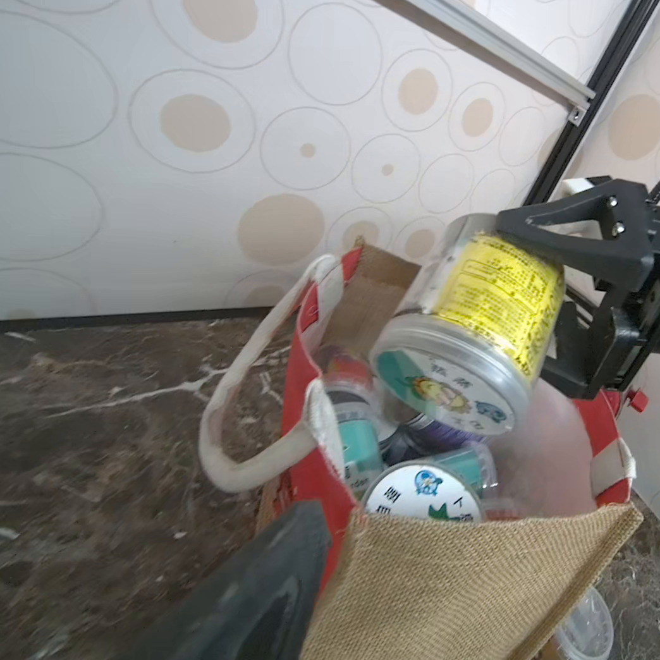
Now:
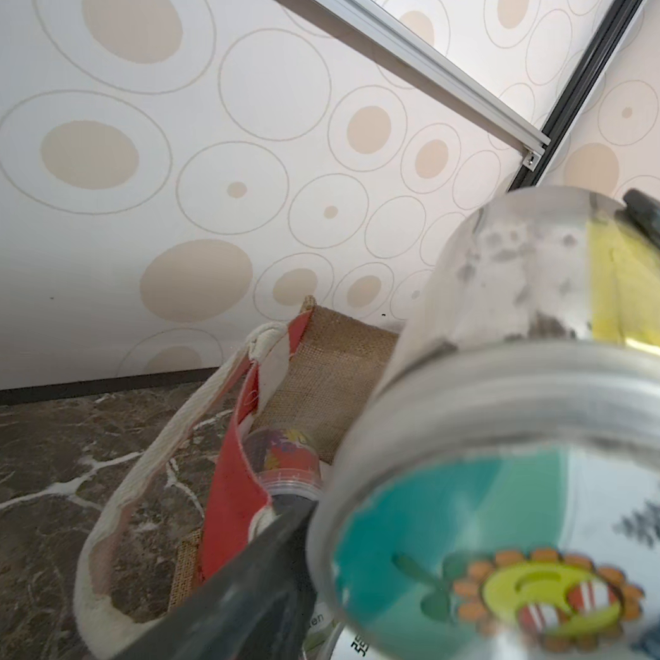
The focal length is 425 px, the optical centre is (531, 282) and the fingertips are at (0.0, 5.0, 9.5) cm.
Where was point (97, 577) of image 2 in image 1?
[213, 434]
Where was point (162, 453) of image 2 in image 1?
[251, 353]
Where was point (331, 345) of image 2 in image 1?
[379, 278]
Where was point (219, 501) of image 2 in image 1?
[290, 384]
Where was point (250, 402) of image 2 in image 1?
[312, 313]
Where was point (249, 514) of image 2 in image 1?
[306, 384]
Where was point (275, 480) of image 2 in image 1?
[335, 380]
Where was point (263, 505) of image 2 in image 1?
[316, 377]
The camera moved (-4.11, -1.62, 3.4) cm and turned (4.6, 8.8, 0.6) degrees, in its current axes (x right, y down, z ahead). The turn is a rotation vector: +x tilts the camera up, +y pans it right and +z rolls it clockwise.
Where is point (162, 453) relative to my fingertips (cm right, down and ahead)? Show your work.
In image 1: (251, 353)
Lens distortion: small, but non-square pixels can throw off triangulation
Depth by eye ≈ 24.3 cm
Right of the camera ≈ -21.2 cm
Down from the camera ≈ 9.2 cm
From the fingertips = (right, down, depth) - fingertips = (-21.2, 9.2, 24.3) - (0.0, 5.0, 9.5) = (-21.2, 4.2, 14.8) cm
Is that point where the fingertips would close? no
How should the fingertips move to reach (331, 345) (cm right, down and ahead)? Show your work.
In image 1: (379, 278)
Lens distortion: small
Corrected for the turn = (379, 278) rotated by (-4.6, -8.8, -0.6) degrees = (300, 315)
Parallax in x = 300 - 331 = -31 px
Pixels from centre = 300 - 531 = -231 px
Depth = (focal length · move right - pixels from centre · move ahead) / parallax = (425 · (-4.11) - (-231) · 3.4) / (-31) = (-1746.75 - (-785.4)) / (-31) = -961.35 / (-31) = 31.0 cm
Right of the camera ≈ -14.6 cm
Down from the camera ≈ 4.3 cm
From the fingertips = (right, down, depth) - fingertips = (-14.6, 4.3, 31.0) - (0.0, 5.0, 9.5) = (-14.6, -0.7, 21.5) cm
Is that point where the fingertips would close? no
